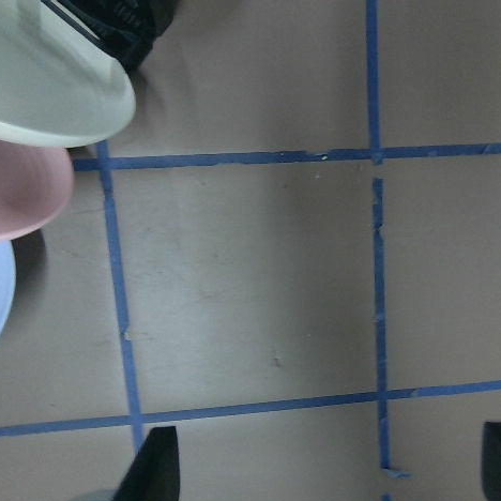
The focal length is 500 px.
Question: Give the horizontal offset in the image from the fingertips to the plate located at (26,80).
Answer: 188 millimetres to the left, approximately.

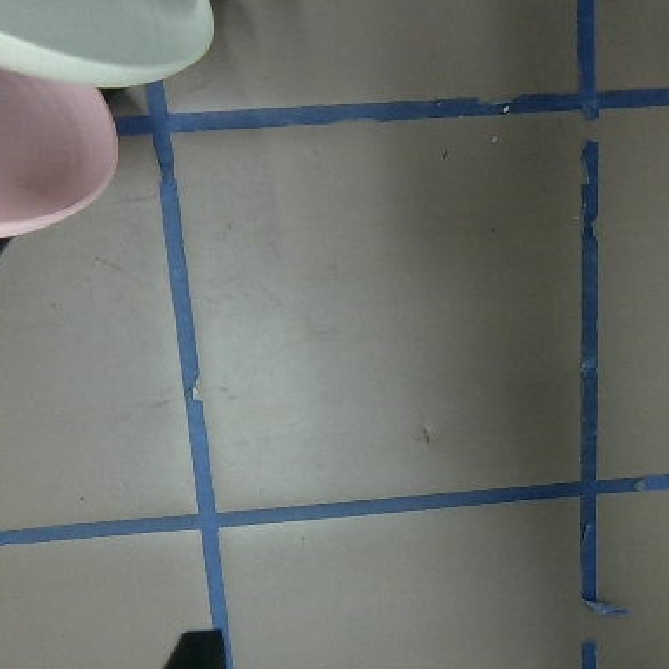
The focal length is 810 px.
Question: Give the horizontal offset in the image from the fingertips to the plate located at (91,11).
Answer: 150 millimetres to the left, approximately.

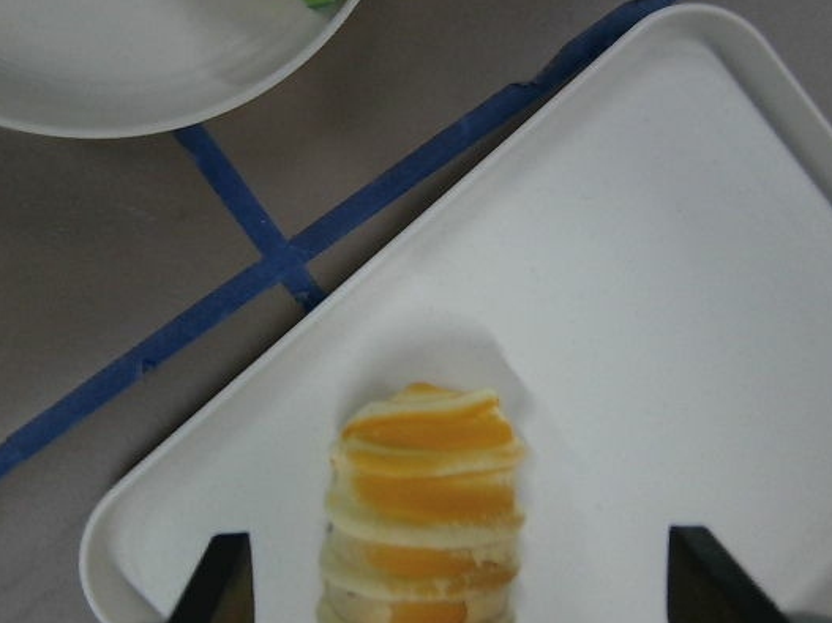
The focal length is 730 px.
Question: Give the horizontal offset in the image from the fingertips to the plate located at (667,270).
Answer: 85 millimetres to the right, approximately.

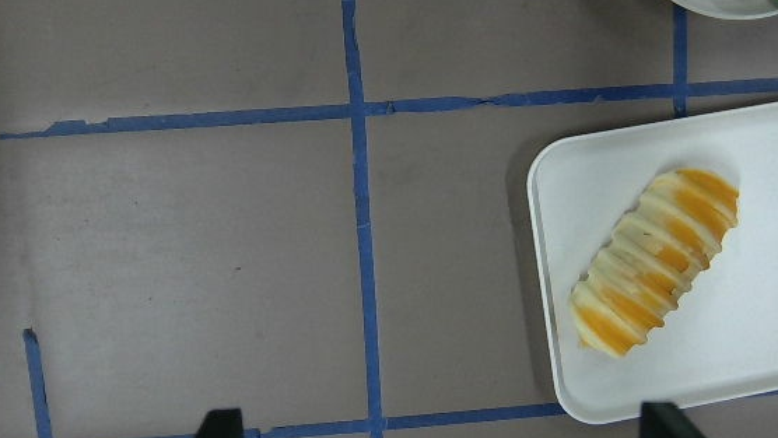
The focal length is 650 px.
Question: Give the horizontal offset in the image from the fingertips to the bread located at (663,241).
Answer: 175 millimetres to the right, approximately.

